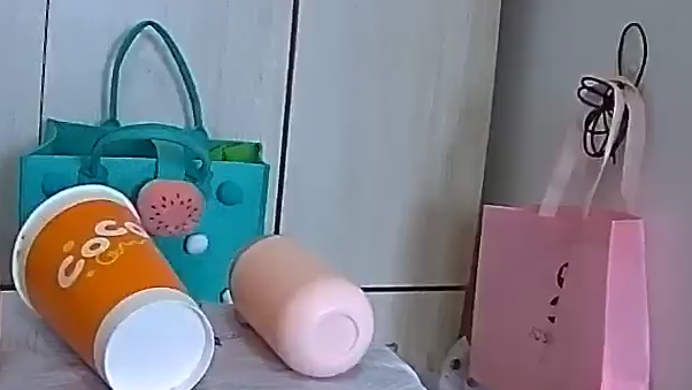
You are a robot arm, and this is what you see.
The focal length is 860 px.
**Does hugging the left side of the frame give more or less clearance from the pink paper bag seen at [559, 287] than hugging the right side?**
more

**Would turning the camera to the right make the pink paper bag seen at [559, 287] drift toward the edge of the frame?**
no

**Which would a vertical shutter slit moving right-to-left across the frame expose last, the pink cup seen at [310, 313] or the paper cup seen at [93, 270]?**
the paper cup

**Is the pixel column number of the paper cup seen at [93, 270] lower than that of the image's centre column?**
yes

